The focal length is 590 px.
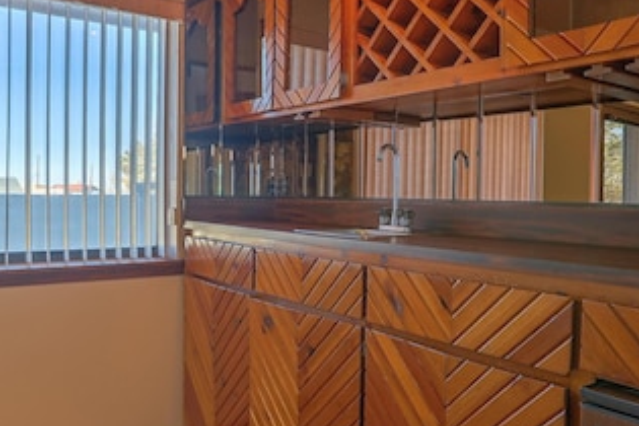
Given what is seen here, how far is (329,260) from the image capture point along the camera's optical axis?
181cm

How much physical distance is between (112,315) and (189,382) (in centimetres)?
47

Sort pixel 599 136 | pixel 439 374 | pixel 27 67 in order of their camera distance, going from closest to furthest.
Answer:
pixel 439 374
pixel 599 136
pixel 27 67

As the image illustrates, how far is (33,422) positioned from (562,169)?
224cm

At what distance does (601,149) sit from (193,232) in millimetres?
1662

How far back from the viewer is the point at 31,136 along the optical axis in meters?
2.36

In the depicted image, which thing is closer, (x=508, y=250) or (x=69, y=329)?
(x=508, y=250)

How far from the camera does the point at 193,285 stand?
8.69 ft

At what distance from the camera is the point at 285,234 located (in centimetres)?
197

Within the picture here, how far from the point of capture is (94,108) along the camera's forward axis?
2.52 m

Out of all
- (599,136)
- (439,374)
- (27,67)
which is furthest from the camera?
(27,67)

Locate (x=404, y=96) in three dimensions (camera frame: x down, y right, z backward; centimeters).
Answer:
(-40, 29, -202)

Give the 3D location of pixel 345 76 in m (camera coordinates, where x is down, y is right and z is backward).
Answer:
(-0.51, 0.09, -2.18)

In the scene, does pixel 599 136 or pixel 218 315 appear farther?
pixel 218 315

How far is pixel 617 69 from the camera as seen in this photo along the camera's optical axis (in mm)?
1567

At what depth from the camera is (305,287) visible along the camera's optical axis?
1.91 meters

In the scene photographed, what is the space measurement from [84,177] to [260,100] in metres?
0.84

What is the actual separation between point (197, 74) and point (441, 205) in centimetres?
151

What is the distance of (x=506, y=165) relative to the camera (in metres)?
2.05

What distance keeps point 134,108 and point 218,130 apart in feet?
1.81

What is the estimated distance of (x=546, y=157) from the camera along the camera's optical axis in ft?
6.39

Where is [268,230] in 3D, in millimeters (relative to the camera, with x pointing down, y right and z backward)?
(60, -183, -2090)
